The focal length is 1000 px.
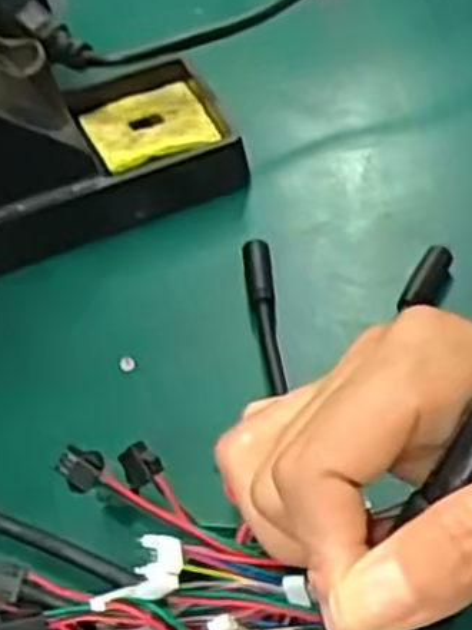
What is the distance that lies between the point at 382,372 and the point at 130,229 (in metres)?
0.224

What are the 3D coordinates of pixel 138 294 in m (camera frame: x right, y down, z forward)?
(-0.038, -0.007, 0.404)

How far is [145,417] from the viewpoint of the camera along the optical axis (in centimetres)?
37.0

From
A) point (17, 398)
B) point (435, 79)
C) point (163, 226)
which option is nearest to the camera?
point (17, 398)

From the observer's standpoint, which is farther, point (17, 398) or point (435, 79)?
point (435, 79)

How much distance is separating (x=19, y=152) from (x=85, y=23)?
281 millimetres

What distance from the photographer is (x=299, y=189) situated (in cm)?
43.4

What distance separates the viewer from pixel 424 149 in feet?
1.496

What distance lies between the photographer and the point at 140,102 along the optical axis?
46.4 centimetres

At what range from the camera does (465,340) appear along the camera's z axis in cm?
22.6

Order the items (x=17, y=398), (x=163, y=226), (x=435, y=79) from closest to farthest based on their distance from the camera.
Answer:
(x=17, y=398) < (x=163, y=226) < (x=435, y=79)

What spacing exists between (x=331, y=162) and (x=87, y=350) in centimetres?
13.8

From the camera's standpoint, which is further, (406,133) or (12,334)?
(406,133)

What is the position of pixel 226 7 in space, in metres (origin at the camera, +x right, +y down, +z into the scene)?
(-0.004, -0.191, 0.658)

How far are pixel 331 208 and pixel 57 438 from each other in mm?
151

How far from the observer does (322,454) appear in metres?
0.215

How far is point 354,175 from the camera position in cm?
43.9

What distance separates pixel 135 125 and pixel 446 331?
26.0 cm

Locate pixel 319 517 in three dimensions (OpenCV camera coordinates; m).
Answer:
(0.018, 0.044, 0.215)

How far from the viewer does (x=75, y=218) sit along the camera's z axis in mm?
418

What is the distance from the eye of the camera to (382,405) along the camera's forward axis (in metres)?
0.217

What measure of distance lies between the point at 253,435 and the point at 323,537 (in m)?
0.044
